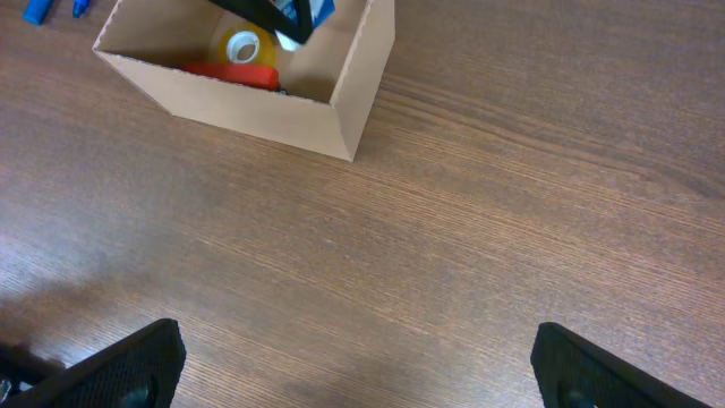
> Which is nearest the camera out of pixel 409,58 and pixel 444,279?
pixel 444,279
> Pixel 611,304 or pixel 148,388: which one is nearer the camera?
pixel 148,388
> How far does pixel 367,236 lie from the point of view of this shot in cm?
31.5
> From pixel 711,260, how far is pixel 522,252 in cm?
14.0
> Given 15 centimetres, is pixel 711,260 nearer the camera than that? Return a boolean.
false
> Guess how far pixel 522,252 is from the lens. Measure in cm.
29.8
